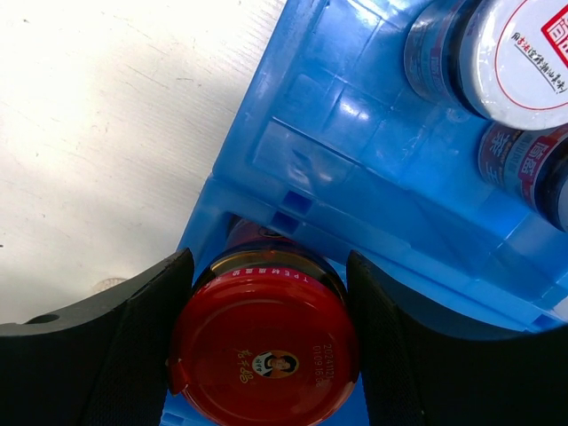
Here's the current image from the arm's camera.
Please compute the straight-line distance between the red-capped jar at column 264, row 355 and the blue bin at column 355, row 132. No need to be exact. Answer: 17cm
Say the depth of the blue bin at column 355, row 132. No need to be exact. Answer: 24cm
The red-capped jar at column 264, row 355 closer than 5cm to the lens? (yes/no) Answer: no
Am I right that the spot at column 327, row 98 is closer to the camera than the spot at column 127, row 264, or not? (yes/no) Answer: yes
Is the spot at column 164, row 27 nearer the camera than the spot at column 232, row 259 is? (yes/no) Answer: no
